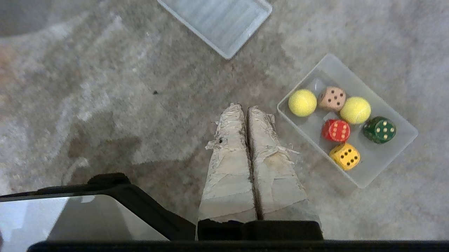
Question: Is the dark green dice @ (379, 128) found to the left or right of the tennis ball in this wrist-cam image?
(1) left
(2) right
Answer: 2

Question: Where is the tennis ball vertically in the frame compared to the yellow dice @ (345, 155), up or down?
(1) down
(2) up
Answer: 2

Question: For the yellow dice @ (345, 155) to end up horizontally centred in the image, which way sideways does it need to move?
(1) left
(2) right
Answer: 1

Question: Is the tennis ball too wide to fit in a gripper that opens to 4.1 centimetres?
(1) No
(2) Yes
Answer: 2

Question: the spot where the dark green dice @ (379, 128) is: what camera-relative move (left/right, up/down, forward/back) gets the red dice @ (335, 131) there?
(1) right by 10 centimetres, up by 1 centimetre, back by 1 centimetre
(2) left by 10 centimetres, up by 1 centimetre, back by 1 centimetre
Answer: 1

